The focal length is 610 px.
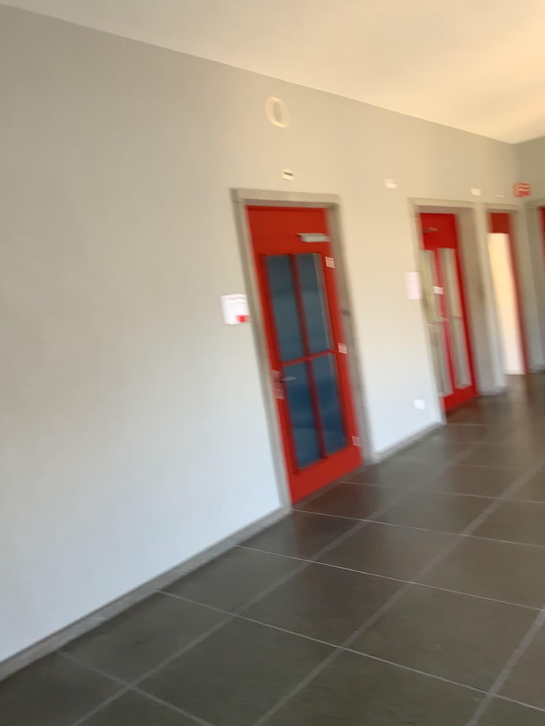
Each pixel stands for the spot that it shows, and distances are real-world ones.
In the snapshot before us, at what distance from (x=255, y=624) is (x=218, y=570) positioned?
2.46 ft

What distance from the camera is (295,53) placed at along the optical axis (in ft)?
14.4

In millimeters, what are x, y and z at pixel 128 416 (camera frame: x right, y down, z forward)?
(-849, 367, 3592)

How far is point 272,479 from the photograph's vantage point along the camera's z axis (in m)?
4.55

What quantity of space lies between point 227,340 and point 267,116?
184 centimetres

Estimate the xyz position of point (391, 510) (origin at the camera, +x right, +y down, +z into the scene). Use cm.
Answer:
(86, 111, 433)

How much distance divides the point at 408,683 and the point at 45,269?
264cm

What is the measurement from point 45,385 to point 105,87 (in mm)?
1805

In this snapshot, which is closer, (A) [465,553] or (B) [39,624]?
(B) [39,624]

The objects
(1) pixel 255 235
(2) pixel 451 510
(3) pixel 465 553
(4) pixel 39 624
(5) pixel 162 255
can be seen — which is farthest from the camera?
(1) pixel 255 235

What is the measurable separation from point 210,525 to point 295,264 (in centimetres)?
217

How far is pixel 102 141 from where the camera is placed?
3564 millimetres

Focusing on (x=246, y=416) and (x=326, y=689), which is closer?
(x=326, y=689)

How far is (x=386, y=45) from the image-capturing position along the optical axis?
4.28 m

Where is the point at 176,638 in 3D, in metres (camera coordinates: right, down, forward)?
(-0.48, 1.42, 3.04)

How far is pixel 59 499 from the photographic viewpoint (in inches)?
127

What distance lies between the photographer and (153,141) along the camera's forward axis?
3.86 meters

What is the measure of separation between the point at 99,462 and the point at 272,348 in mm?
1682

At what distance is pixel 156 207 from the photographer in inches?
151

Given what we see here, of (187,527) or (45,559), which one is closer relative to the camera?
(45,559)

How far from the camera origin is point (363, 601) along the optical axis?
10.2ft

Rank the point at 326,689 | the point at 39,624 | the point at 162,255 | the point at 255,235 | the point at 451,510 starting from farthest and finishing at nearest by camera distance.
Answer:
the point at 255,235 > the point at 451,510 > the point at 162,255 > the point at 39,624 > the point at 326,689

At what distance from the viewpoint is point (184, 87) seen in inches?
161
